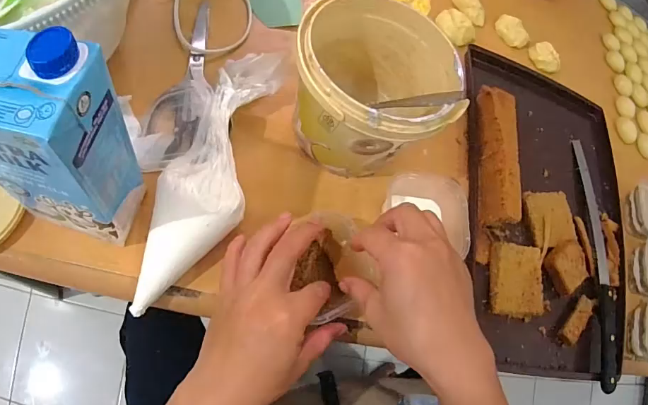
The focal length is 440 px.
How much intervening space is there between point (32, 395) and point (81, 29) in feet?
3.206

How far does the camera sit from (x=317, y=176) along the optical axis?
399 millimetres

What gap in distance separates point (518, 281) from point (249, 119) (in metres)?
0.303

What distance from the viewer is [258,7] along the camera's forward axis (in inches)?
17.67

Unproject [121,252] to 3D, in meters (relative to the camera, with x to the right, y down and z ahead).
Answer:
(-0.169, 0.040, 0.335)

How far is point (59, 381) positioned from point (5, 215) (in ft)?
2.552

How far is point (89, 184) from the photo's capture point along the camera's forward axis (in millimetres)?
217

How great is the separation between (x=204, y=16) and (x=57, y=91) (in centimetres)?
30.2

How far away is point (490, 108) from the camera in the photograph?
0.429m

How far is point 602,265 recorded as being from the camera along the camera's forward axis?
426 mm

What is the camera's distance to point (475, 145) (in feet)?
1.436

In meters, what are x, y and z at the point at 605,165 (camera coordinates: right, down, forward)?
(0.385, -0.062, 0.500)

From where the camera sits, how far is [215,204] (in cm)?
32.0

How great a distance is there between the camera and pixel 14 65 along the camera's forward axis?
0.169m

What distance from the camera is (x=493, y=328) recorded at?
15.33 inches

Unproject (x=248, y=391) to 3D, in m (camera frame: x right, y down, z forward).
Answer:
(-0.047, 0.122, 0.259)
